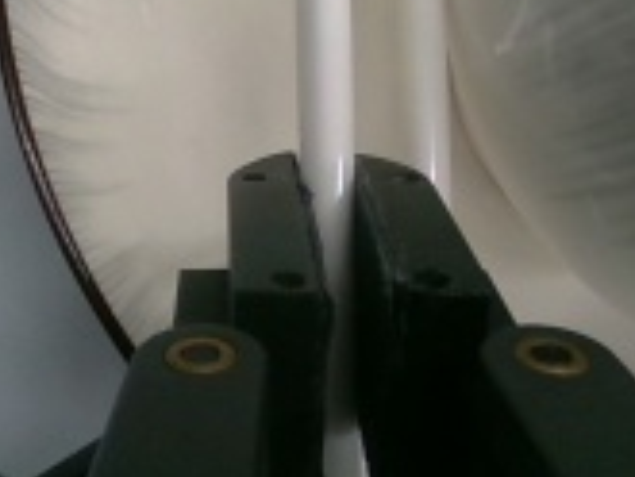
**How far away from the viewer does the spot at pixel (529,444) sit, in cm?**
6.6

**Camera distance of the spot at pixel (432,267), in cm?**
8.3

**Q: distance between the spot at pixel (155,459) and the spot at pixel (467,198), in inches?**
4.0

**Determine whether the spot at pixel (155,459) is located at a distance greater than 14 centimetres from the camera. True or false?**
False.

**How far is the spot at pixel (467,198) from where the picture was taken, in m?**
0.151

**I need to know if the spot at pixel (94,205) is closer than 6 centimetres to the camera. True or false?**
False.

